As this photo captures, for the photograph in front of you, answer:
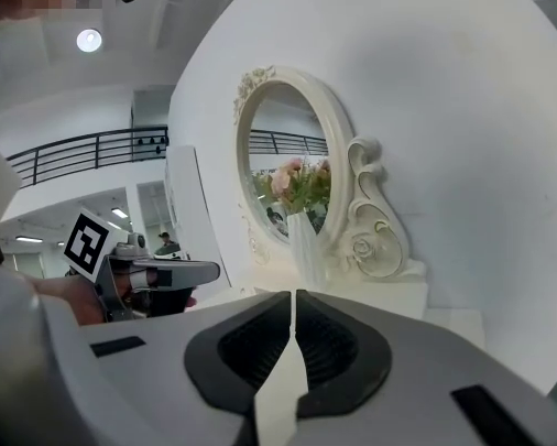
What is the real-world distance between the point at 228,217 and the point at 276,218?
496mm

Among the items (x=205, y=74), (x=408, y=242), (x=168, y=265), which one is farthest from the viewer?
(x=205, y=74)

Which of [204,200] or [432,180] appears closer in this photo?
[432,180]

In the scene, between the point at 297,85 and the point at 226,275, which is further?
the point at 226,275

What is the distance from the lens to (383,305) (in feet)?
0.876

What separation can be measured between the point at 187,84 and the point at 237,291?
6.616 ft

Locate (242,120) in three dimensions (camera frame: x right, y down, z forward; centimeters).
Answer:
(-15.3, -41.4, 60.4)

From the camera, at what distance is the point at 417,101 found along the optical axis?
0.207 metres

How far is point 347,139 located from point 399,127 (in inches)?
4.44

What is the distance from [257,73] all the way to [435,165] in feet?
1.908

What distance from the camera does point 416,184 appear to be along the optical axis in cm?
26.2

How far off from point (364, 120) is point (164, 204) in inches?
178.88

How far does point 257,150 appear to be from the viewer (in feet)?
2.134

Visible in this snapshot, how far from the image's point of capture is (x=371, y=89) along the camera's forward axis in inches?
10.42

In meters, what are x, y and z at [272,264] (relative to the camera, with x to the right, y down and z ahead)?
(-0.027, 0.179, 0.704)

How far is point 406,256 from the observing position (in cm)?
28.4

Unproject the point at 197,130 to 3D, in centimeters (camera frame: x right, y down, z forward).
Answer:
(-69.9, -76.5, 122.4)

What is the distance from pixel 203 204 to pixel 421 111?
1.495 meters

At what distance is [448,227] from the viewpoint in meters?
0.231

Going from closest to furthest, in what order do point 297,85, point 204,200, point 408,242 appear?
point 408,242, point 297,85, point 204,200

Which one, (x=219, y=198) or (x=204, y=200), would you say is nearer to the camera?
(x=219, y=198)

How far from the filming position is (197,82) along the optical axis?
107.8 centimetres

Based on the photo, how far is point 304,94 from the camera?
1.139 feet
